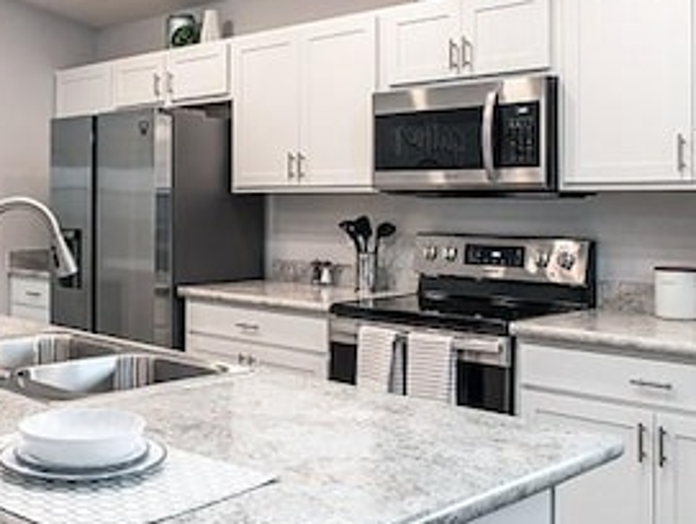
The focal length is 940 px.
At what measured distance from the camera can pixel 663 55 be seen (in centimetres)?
298

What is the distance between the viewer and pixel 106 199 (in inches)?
173

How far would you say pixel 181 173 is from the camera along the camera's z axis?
4104mm

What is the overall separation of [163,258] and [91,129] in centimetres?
84

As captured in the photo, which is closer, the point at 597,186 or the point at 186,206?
the point at 597,186

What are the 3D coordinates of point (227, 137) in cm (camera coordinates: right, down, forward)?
(-56, -58, 430)

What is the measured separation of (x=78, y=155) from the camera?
455 centimetres

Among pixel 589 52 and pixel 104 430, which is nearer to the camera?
pixel 104 430

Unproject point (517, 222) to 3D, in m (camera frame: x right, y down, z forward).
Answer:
(0.63, -0.16, 3.72)

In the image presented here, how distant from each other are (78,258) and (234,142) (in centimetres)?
101

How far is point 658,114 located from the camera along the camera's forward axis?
301 cm

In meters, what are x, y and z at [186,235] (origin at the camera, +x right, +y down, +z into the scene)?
(-0.73, -0.12, 4.14)

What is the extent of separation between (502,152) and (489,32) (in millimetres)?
441

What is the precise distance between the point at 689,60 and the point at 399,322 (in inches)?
48.1

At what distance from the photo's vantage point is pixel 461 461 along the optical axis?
1.42 m

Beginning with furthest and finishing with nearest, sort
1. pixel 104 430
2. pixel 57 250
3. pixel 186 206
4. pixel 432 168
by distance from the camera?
pixel 186 206
pixel 432 168
pixel 57 250
pixel 104 430

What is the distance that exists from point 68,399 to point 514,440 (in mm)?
853

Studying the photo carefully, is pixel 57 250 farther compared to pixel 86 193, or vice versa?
pixel 86 193

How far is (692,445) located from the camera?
2768 millimetres

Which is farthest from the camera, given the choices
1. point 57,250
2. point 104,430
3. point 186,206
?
point 186,206

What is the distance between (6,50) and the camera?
4994 millimetres

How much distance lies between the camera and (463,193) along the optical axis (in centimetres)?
371

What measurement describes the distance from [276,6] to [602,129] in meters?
1.94
